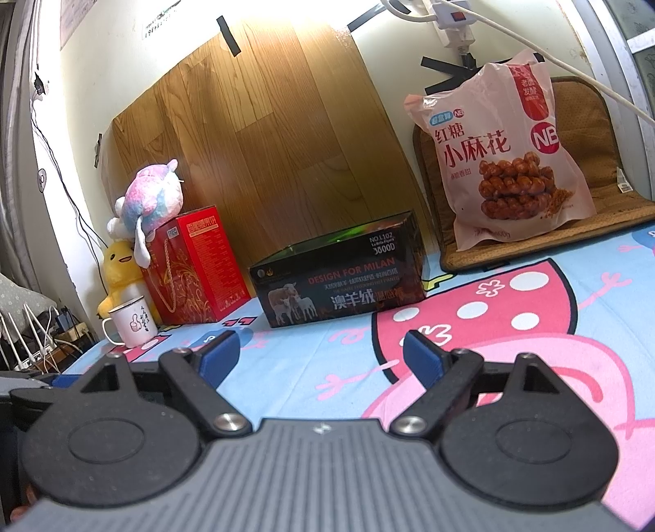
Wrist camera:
1. Less than 23 centimetres from the camera: is that where the spot at pixel [191, 316] is? (yes/no)
no
2. Distance of the snack bag at [505, 152] from the lens (centimeters)? Round it. Don't use digits.
thirty-one centimetres
3. distance the snack bag at [505, 152] and the spot at pixel [570, 208]
Report lengths in centimeters. Round it. Don't use digits.
eleven centimetres
4. Note to self: check how much farther the spot at pixel [416, 200] is from the camera than the spot at pixel [570, 208]. Report lengths in centimeters. Round it. Don't use digits.
eighteen centimetres
5. how far away is the spot at pixel [318, 26] from the camera in this shot
Report lengths in centimeters. Round it. Don't use digits.
forty-one centimetres
